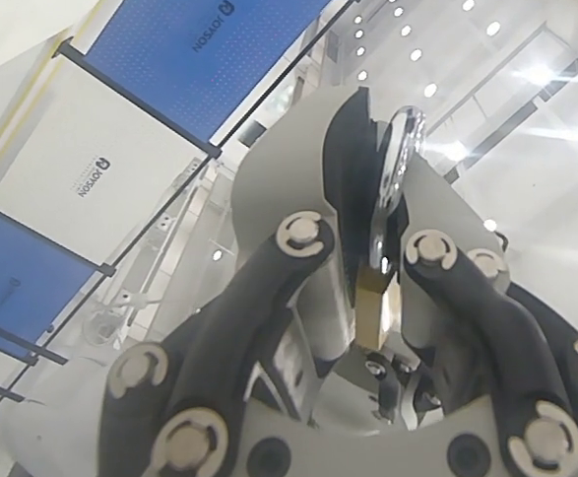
Give me the depth of the surface at (208, 12). Answer: 2.92 m
How much distance lies between the surface at (122, 143) and the surface at (166, 130), point to point? Answer: 0.41 m
What is the distance between the surface at (67, 268) and the surface at (234, 111), measured point to point? Answer: 2.33 m
Relative to the camera, is the surface at (234, 111) farther off than the surface at (272, 20)? Answer yes or no. Answer: yes
How far is it from the surface at (208, 12) over to the surface at (216, 5)? Answer: 0.07 m
